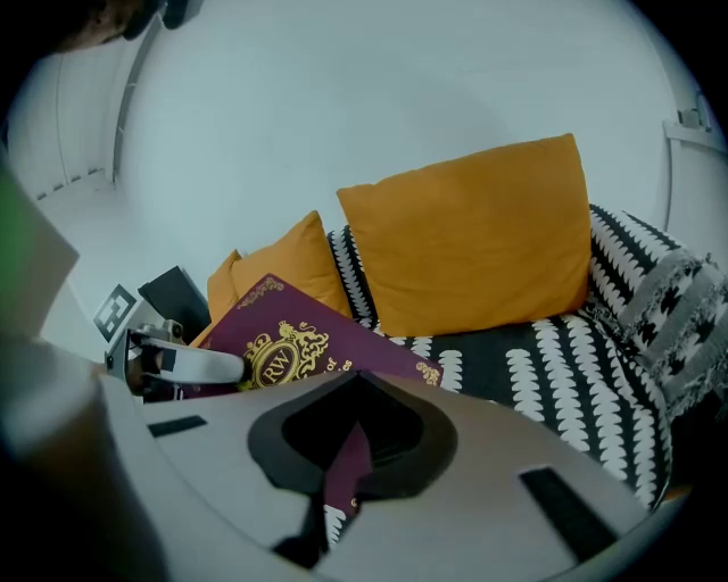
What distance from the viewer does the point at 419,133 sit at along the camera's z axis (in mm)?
336

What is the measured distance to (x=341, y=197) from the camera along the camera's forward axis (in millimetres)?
355

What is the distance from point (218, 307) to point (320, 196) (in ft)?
2.297

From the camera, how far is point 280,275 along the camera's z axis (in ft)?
1.435

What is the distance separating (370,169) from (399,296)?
35.6 cm

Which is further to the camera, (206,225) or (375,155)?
(206,225)

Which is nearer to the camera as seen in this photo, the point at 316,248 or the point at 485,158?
the point at 485,158

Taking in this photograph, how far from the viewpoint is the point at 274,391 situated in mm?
69

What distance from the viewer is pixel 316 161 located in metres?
0.441

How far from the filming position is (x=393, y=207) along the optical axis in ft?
0.957

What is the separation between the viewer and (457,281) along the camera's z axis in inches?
11.18

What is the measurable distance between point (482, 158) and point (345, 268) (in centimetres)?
43.0

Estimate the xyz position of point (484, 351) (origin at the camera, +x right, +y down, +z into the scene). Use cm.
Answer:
(23.2, 12.3, 27.5)

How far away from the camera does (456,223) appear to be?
253 millimetres

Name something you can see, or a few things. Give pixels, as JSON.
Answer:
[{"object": "thin maroon strip", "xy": [347, 456]}, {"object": "cover", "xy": [290, 340]}]

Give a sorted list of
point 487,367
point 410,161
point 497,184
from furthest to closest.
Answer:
point 410,161 > point 487,367 > point 497,184

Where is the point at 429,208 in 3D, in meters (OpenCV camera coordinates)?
(0.114, -0.133, 0.265)

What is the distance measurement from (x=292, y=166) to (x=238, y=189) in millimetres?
293
